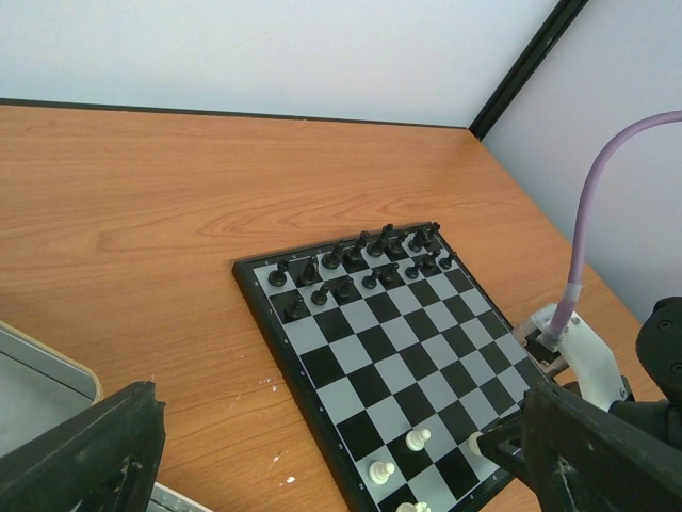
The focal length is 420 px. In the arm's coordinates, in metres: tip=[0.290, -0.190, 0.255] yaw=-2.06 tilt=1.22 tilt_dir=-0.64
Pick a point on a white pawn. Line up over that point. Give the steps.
White pawn: at (416, 437)
Spot straight below the gripper: below the image
Gap right in the image ≈ 0.150 m
Gap up in the image ≈ 0.088 m
Image right, in the arm's axes = (cos(yaw), sin(yaw)) = (cos(-2.06), sin(-2.06)) = (-0.470, -0.883)
Image up, in the arm's axes = (-sin(yaw), cos(yaw)) = (0.883, -0.470)
Move = gap right · image right + gap up · image up = 0.150 · (-0.470, -0.883) + 0.088 · (0.883, -0.470) = (0.007, -0.174) m
Goal = tip + move = (0.290, -0.190) + (0.007, -0.174) = (0.297, -0.364) m
Length of the move = √(0.007² + (-0.174)²) = 0.174 m
Lined up to begin with (within 0.02 m)? 0.174 ≥ 0.02, so no
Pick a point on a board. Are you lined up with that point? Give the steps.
Board: at (420, 352)
Spot straight below the gripper: below the image
Gap right in the image ≈ 0.171 m
Gap up in the image ≈ 0.176 m
Image right, in the arm's axes = (cos(yaw), sin(yaw)) = (cos(-2.06), sin(-2.06)) = (-0.470, -0.883)
Image up, in the arm's axes = (-sin(yaw), cos(yaw)) = (0.883, -0.470)
Move = gap right · image right + gap up · image up = 0.171 · (-0.470, -0.883) + 0.176 · (0.883, -0.470) = (0.075, -0.234) m
Goal = tip + move = (0.290, -0.190) + (0.075, -0.234) = (0.365, -0.424) m
Length of the move = √(0.075² + (-0.234)²) = 0.246 m
Lined up (within 0.02 m)? 0.246 ≥ 0.02, so no
